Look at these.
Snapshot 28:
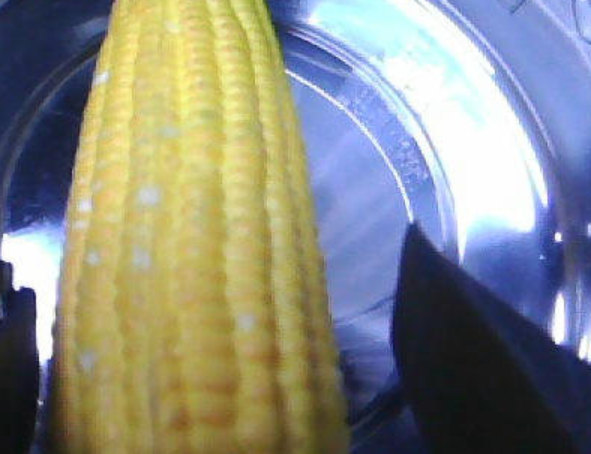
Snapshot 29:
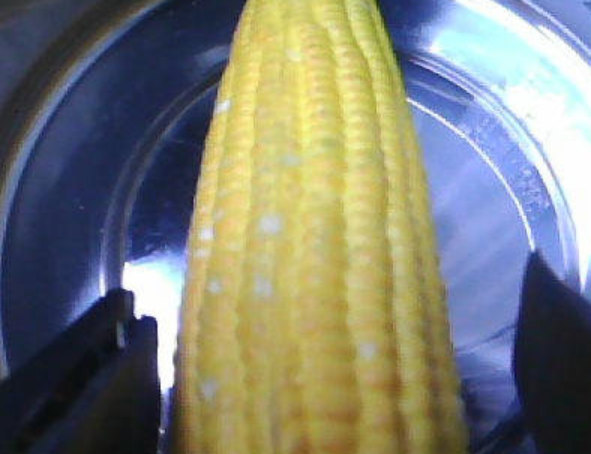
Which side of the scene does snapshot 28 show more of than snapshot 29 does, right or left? right
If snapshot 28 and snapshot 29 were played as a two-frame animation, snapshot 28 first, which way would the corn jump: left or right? right
